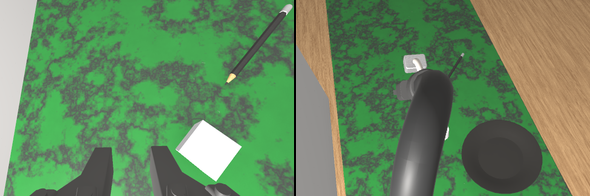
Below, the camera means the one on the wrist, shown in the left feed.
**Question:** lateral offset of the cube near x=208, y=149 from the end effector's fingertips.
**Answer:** 7.4 centimeters right

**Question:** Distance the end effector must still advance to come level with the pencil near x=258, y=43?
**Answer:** 13.3 centimeters

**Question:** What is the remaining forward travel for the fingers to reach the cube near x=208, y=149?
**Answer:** 4.8 centimeters

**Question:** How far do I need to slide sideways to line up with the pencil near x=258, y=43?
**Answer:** 16.5 centimeters right

